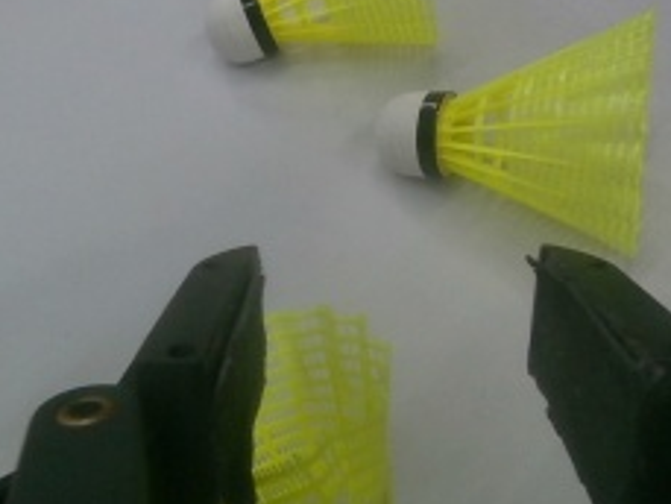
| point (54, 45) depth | 25.8 cm |
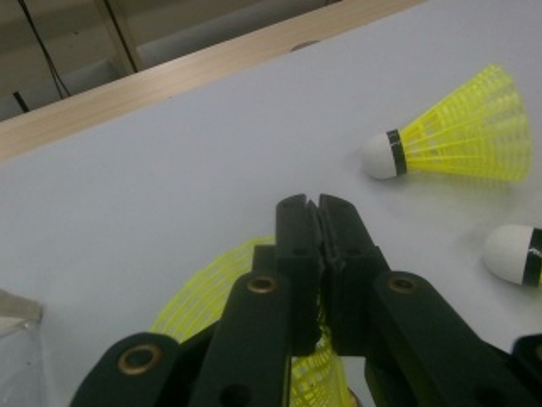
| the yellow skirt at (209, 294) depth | 18.1 cm |
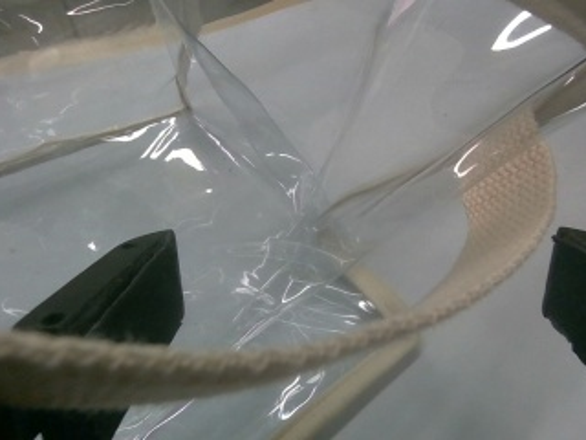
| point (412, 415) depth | 15.1 cm |
